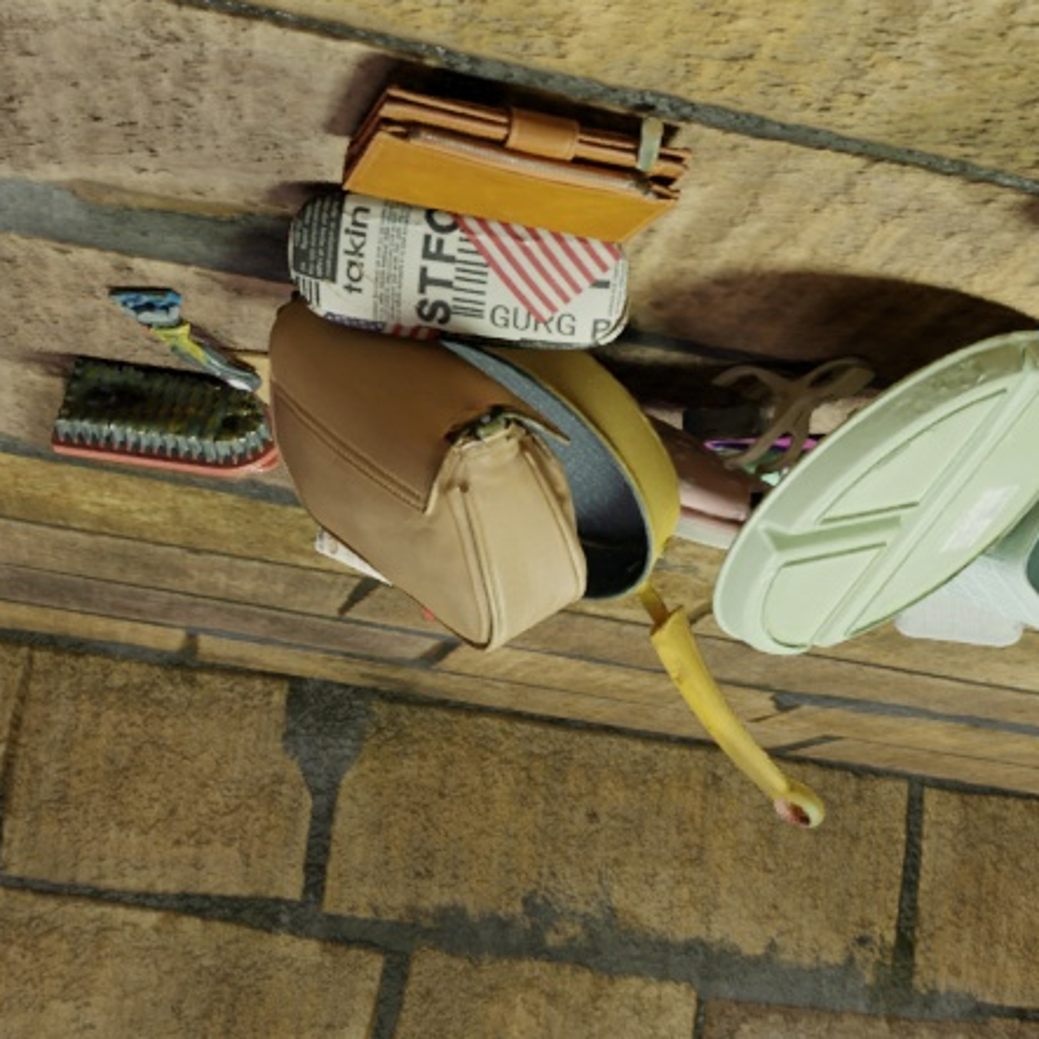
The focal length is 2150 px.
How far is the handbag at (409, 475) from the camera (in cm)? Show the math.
Opposite edges: (269, 333), (584, 591)
True size parallel to the image plane: about 20.7 cm
Apparent size = sqrt((584 - 269)^2 + (591 - 333)^2) = 407 px
Distance from the camera = focal length * true size / apparent size = 2150 * 20.7 / 407 = 109.3 cm
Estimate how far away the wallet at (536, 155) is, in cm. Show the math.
Opposite edges: (352, 135), (678, 190)
True size parallel to the image plane: about 13.9 cm
Apparent size = sqrt((678 - 352)^2 + (190 - 135)^2) = 331 px
Distance from the camera = focal length * true size / apparent size = 2150 * 13.9 / 331 = 90.3 cm
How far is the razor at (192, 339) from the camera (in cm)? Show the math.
Opposite edges: (130, 285), (257, 393)
True size parallel to the image plane: about 9.9 cm
Apparent size = sqrt((257 - 130)^2 + (393 - 285)^2) = 167 px
Distance from the camera = focal length * true size / apparent size = 2150 * 9.9 / 167 = 127.5 cm
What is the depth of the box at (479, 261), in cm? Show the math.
Opposite edges: (287, 248), (628, 312)
True size parallel to the image plane: about 16.8 cm
Apparent size = sqrt((628 - 287)^2 + (312 - 248)^2) = 347 px
Distance from the camera = focal length * true size / apparent size = 2150 * 16.8 / 347 = 104.1 cm
